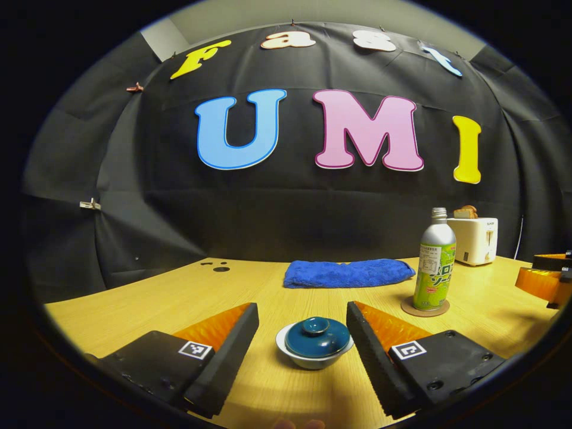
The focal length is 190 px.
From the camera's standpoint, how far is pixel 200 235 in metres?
0.64

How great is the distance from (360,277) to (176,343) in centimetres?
38.0

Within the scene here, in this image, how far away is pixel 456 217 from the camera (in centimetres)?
45.1

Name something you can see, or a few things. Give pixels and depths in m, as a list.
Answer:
- cup (313, 353): 0.115 m
- blue cloth (347, 274): 0.384 m
- bottle (435, 261): 0.205 m
- coaster (426, 313): 0.187 m

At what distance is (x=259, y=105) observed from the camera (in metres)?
0.54

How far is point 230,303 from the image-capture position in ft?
0.98

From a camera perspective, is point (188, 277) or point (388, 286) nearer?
point (388, 286)

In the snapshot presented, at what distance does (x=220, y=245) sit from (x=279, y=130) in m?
0.48

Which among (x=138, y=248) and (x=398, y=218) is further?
(x=138, y=248)

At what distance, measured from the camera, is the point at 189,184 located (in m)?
0.60

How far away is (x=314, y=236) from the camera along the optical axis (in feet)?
1.86

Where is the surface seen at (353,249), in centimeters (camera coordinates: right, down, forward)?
(20.7, 12.3, 55.0)

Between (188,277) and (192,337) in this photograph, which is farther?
(188,277)

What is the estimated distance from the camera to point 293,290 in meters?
0.37

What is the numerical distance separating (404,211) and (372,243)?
152 mm

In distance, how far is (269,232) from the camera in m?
0.59

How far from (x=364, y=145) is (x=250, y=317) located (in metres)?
0.55

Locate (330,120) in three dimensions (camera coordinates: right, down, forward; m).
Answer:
(0.132, -0.331, 0.511)
